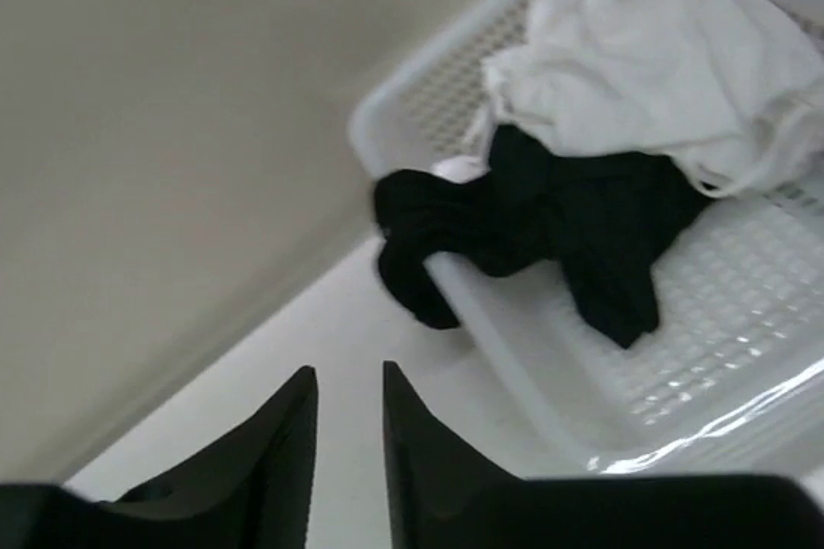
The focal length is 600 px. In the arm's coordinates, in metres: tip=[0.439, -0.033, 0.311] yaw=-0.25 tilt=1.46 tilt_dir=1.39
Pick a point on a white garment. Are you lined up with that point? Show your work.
White garment: pixel (675, 62)
Going straight down, the gripper lands at: (616, 544)
Offset right in the picture ≈ 0.118 m
Offset up in the picture ≈ 0.263 m
Picture right, in the arm's axes = (cos(yaw), sin(yaw)) = (cos(-0.25), sin(-0.25)) = (0.969, -0.247)
Picture up, in the arm's axes = (-sin(yaw), cos(yaw)) = (0.247, 0.969)
Move = offset right × picture right + offset up × picture up = 0.118 × (0.969, -0.247) + 0.263 × (0.247, 0.969) = (0.179, 0.226) m
New position = tip + move = (0.439, -0.033) + (0.179, 0.226) = (0.618, 0.193) m
Distance to move = √(0.179² + 0.226²) = 0.288 m
Lined up (within 0.02 m)? 0.288 ≥ 0.02, so no
